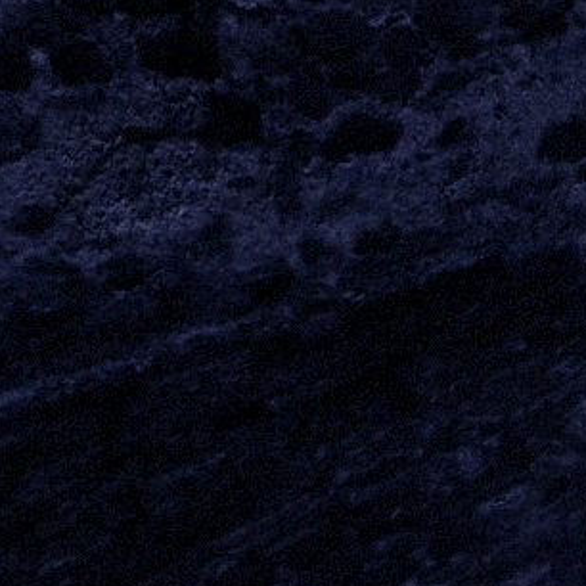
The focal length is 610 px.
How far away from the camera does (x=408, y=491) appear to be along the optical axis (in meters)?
2.40

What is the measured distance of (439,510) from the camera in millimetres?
2506

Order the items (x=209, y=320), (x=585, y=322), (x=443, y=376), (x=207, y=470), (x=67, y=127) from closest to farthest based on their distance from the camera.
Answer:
(x=67, y=127) → (x=209, y=320) → (x=207, y=470) → (x=443, y=376) → (x=585, y=322)

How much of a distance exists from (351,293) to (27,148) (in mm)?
998

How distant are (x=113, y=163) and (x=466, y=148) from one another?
110cm

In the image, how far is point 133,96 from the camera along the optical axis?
1.56m

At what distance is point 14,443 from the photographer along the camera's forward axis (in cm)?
177

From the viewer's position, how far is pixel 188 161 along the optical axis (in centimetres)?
166

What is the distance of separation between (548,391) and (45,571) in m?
1.89

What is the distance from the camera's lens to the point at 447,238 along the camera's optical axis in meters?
2.06

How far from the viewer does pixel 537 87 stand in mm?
1983

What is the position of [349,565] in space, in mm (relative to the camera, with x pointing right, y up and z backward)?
(231, -982, -2401)

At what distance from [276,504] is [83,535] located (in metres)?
0.58

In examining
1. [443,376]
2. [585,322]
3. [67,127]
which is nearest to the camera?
[67,127]

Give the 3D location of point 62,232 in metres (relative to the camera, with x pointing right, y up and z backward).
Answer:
(-0.56, 0.16, -1.62)

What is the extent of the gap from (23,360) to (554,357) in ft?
6.35

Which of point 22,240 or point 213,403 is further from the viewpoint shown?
point 213,403

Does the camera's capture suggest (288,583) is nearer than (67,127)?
No

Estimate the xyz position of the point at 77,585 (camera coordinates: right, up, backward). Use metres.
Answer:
(-0.59, -0.81, -1.98)

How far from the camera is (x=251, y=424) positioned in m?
2.01

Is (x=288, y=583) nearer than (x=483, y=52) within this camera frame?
No

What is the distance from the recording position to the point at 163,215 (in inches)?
66.5

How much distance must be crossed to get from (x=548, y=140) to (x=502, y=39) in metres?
0.43
